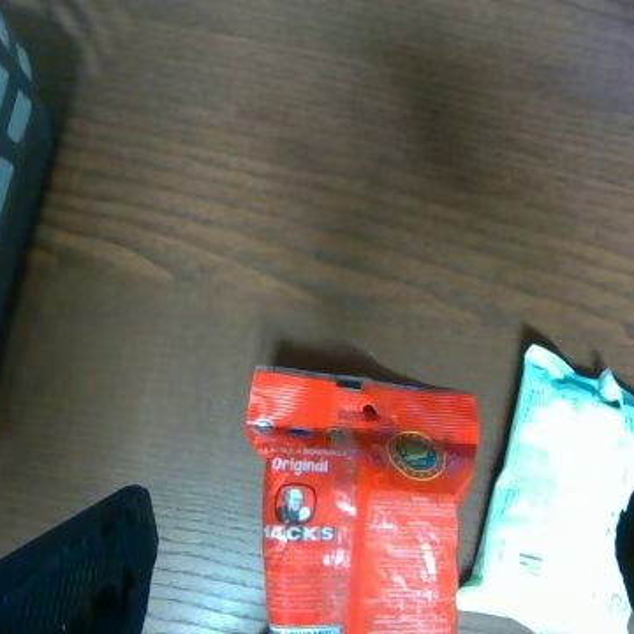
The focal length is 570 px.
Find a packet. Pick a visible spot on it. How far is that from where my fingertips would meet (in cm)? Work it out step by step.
Where the fingertips would meet: at (376, 520), depth ≈ 9.5 cm
Packet: at (365, 442), depth ≈ 26.1 cm
Forward = object depth − fingertip depth = 26.1 − 9.5 = 16.6 cm
Right of the fingertips ≈ -0.7 cm
Down from the fingertips ≈ 2.3 cm
Total distance = √(forward² + right² + down²) = √(16.6² + (-0.7)² + 2.3²) = 16.8 cm
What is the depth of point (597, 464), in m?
0.275
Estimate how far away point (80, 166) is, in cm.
29.7
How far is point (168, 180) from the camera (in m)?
0.300
